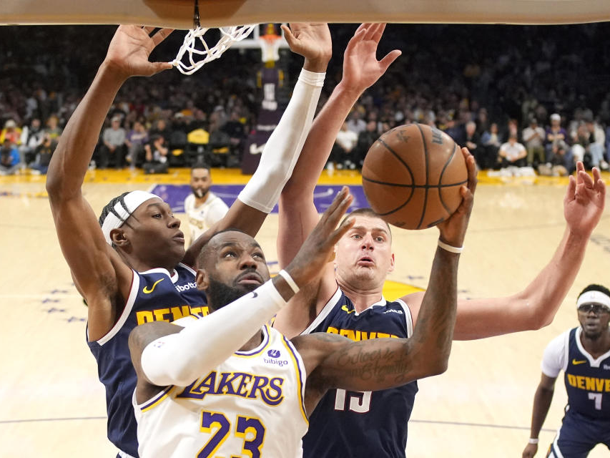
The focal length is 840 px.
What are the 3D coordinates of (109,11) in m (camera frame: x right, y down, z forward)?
(-0.63, -0.70, 2.69)

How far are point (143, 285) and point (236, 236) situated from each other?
0.48m

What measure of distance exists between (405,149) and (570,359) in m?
2.91

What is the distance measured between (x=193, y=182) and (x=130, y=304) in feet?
16.6

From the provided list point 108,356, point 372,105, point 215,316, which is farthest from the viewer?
point 372,105

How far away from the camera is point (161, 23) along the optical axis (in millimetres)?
2725

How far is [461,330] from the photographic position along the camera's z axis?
3713 millimetres

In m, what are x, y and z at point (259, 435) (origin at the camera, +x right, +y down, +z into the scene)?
(-0.15, 0.67, 2.71)

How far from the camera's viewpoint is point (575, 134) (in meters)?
19.9

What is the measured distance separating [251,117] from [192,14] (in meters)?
20.1

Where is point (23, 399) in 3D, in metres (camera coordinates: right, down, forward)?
(-2.20, 1.34, 6.55)

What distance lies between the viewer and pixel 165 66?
2840 mm

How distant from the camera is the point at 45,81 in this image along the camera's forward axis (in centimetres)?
2436

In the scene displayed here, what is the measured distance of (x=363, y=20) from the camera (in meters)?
2.74

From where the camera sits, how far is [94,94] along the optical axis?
2.92 metres

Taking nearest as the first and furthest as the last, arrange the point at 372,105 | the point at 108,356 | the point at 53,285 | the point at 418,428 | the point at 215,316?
the point at 215,316, the point at 108,356, the point at 418,428, the point at 53,285, the point at 372,105

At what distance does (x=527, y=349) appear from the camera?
7.70m

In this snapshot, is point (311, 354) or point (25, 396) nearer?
point (311, 354)

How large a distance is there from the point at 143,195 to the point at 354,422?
135 centimetres

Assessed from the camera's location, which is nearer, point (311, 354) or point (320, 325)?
point (311, 354)

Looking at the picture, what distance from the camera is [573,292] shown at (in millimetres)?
9569

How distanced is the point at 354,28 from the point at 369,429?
22.1 metres

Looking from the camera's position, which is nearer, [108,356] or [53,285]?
[108,356]
